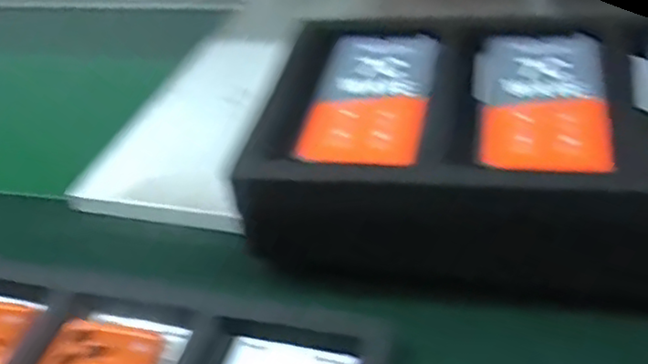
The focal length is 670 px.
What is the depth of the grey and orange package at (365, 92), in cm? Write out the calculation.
Edge pixels: (293, 154), (437, 40)
Physical size: about 13.2 cm
Apparent size = sqrt((437 - 293)^2 + (154 - 40)^2) = 184 px
Distance from the camera = focal length * physical size / apparent size = 670 * 13.2 / 184 = 48.1 cm
